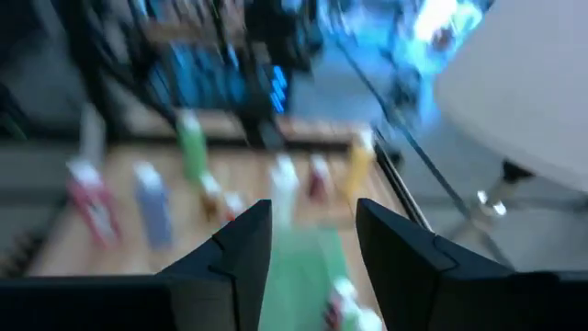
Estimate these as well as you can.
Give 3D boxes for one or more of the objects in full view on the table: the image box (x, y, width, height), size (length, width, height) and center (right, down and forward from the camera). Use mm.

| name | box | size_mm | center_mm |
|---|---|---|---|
| pink bottle | [67, 160, 53, 88] | [54, 39, 165] | [-332, 78, 491] |
| blue-purple bottle | [135, 162, 38, 88] | [44, 43, 164] | [-236, 81, 510] |

